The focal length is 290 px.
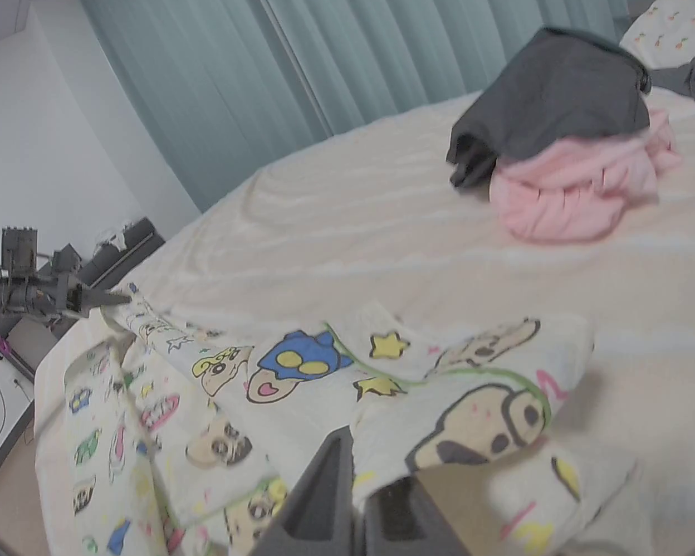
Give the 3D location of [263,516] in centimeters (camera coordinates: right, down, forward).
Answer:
(-3.8, 10.8, 10.5)

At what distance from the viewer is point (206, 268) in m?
0.463

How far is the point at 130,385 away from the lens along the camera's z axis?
261mm

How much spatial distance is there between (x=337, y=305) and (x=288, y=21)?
66.16 inches

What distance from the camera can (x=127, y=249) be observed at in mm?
2008

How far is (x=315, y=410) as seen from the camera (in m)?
0.108

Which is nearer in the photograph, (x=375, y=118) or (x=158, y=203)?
(x=375, y=118)

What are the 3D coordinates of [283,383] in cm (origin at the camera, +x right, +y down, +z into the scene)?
(-3.0, 4.8, 12.6)

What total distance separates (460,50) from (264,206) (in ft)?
3.756

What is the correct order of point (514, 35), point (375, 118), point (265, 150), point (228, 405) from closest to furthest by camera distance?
point (228, 405) → point (514, 35) → point (375, 118) → point (265, 150)

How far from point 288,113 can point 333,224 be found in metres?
1.512

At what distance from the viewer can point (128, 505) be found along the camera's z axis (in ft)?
0.418

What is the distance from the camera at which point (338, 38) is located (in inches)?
46.20

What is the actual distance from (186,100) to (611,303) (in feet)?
7.993

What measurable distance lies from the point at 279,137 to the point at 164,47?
1.144 meters

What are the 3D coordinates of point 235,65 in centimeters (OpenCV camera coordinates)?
(-68.0, -128.4, 143.5)

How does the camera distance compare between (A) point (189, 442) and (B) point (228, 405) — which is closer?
(B) point (228, 405)

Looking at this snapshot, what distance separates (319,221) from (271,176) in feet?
2.488

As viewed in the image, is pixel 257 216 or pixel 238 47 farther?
pixel 238 47

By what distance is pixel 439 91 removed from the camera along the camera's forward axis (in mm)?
1185

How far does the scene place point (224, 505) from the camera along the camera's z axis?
0.376ft

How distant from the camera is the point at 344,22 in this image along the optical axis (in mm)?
1110

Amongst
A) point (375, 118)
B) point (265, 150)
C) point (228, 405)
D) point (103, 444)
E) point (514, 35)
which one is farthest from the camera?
point (265, 150)
